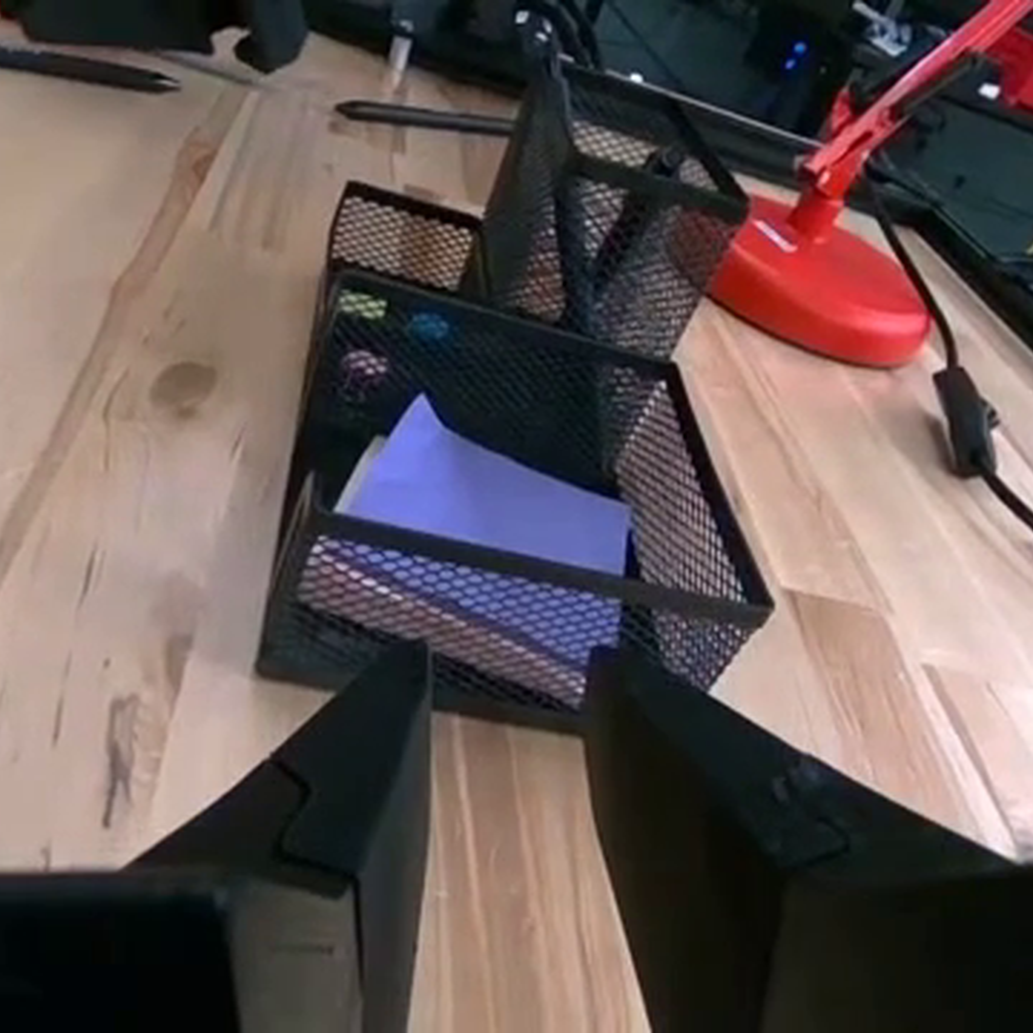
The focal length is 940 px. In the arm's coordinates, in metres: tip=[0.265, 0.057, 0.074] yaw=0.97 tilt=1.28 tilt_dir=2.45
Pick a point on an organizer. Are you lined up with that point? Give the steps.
Organizer: pixel (569, 403)
Where the gripper would land if lowered straight down: (343, 1014)
Offset right in the picture ≈ 0.049 m
Offset up in the picture ≈ 0.172 m
Picture right, in the arm's axes = (cos(yaw), sin(yaw)) = (cos(0.97), sin(0.97)) = (0.565, 0.825)
Picture up, in the arm's axes = (-sin(yaw), cos(yaw)) = (-0.825, 0.565)
Move = offset right · picture right + offset up · picture up = 0.049 · (0.565, 0.825) + 0.172 · (-0.825, 0.565) = (-0.114, 0.138) m
Goal = tip + move = (0.265, 0.057) + (-0.114, 0.138) = (0.151, 0.195) m
Length of the move = √((-0.114)² + 0.138²) = 0.179 m
Lined up (within 0.02 m)? 0.179 ≥ 0.02, so no
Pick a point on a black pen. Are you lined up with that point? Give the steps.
Black pen: pixel (98, 73)
Where the gripper would land if lowered straight down: (343, 1014)
Offset right in the picture ≈ -0.156 m
Offset up in the picture ≈ 0.402 m
Picture right, in the arm's axes = (cos(yaw), sin(yaw)) = (cos(0.97), sin(0.97)) = (0.565, 0.825)
Picture up, in the arm's axes = (-sin(yaw), cos(yaw)) = (-0.825, 0.565)
Move = offset right · picture right + offset up · picture up = -0.156 · (0.565, 0.825) + 0.402 · (-0.825, 0.565) = (-0.420, 0.098) m
Goal = tip + move = (0.265, 0.057) + (-0.420, 0.098) = (-0.155, 0.155) m
Length of the move = √((-0.420)² + 0.098²) = 0.431 m
Lined up (within 0.02 m)? 0.431 ≥ 0.02, so no
